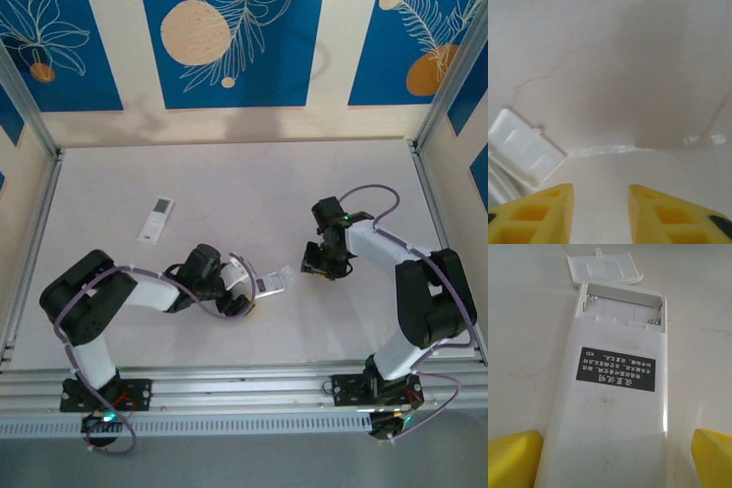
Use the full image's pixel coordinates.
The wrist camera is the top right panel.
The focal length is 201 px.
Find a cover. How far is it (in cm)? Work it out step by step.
Pixel: (521, 150)
Edges: (490, 126), (550, 173)
Size in the image = sqrt((550 - 490)**2 + (173 - 126)**2) = 76 px
Physical size ~ 4.9 cm
Depth = focal length * physical size / size in the image = 201 * 4.9 / 76 = 13.0 cm
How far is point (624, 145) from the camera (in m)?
0.111
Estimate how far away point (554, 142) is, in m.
0.121
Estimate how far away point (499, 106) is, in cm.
12.0
